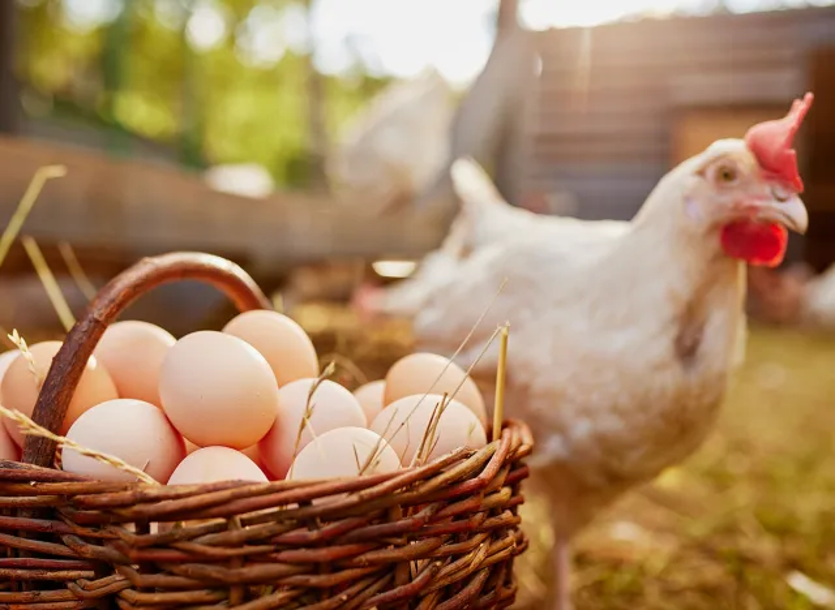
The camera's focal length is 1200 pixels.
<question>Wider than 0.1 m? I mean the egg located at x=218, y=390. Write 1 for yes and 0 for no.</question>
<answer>0</answer>
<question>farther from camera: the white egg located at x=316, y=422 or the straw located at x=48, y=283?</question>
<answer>The straw.</answer>
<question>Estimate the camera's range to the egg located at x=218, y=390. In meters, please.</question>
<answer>Approx. 0.455 m.</answer>
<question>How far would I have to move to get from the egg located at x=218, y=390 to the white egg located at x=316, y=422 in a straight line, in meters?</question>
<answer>Approx. 0.044 m.</answer>
